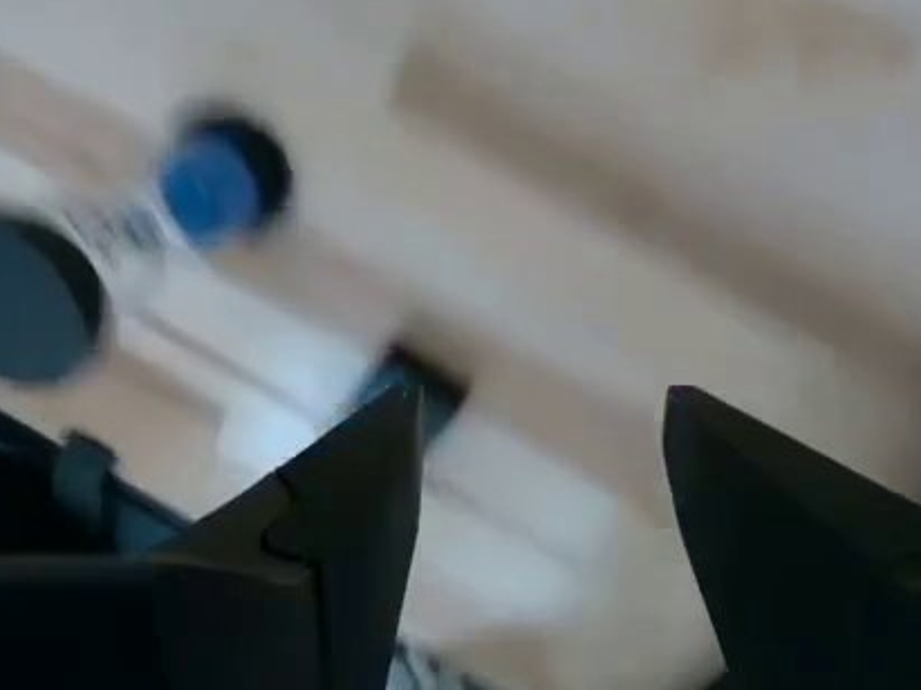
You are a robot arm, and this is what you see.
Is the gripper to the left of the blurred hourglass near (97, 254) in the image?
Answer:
no
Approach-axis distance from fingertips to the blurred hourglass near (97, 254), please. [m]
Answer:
0.067 m
